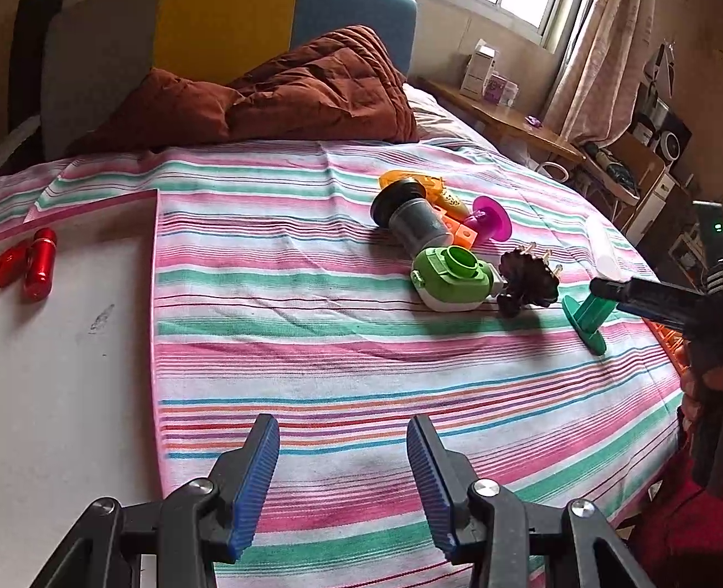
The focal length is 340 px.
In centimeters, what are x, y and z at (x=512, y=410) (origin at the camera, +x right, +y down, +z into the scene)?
(10.5, 7.7, 20.8)

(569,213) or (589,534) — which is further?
(569,213)

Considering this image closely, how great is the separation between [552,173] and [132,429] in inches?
52.30

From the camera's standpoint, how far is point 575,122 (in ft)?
4.172

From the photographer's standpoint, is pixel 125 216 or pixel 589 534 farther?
pixel 125 216

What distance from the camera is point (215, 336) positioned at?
0.193 meters

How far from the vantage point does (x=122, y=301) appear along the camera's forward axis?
0.189m

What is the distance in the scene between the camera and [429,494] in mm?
80

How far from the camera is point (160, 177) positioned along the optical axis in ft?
0.989

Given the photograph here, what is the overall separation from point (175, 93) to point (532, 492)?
0.521 meters

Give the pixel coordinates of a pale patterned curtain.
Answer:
(598, 55)

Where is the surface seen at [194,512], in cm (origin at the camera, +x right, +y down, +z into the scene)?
(-3.7, 4.8, 5.8)

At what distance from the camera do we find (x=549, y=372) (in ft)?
0.803

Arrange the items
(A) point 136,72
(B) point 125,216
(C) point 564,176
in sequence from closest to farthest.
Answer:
(B) point 125,216
(A) point 136,72
(C) point 564,176

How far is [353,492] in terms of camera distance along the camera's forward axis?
14.6 centimetres

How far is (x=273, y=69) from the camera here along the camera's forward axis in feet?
1.789

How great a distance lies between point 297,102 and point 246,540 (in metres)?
0.469

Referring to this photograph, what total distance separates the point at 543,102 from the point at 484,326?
175.5 centimetres

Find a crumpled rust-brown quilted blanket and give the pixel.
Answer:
(306,92)
